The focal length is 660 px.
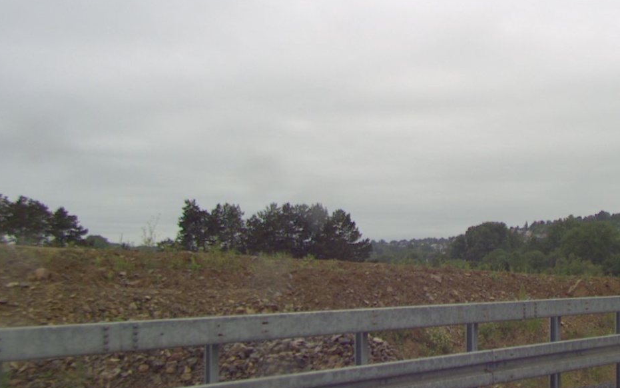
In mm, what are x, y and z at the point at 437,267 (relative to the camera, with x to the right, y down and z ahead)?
(3377, 1855, 17096)

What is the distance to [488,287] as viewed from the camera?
17.0m

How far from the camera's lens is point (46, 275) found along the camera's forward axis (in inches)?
436

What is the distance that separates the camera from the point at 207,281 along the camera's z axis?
503 inches

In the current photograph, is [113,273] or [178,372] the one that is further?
[113,273]

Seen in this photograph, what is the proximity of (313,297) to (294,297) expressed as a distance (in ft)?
1.44

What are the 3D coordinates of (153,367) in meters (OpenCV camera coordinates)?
(-2.01, 2.18, 8.86)

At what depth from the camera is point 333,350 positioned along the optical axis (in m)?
9.22

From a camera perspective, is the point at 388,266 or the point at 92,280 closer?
the point at 92,280

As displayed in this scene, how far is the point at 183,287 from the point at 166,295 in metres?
0.38

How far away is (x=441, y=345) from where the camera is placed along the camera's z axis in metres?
13.3

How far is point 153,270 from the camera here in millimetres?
12632

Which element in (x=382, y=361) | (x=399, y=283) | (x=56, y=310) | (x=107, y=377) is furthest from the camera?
(x=399, y=283)

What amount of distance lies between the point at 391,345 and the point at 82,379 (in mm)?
4564

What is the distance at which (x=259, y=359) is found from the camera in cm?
891

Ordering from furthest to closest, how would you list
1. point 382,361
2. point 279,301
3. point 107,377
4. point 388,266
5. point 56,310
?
point 388,266 > point 279,301 > point 56,310 > point 382,361 > point 107,377

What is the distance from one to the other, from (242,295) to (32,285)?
3.45m

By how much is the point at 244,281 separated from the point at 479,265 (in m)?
8.00

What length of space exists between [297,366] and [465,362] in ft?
18.5

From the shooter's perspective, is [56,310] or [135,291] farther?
[135,291]

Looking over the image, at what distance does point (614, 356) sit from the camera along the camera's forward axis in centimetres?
674

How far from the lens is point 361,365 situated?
9.12m

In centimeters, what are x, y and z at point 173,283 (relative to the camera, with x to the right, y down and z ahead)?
(-241, 156, 1234)
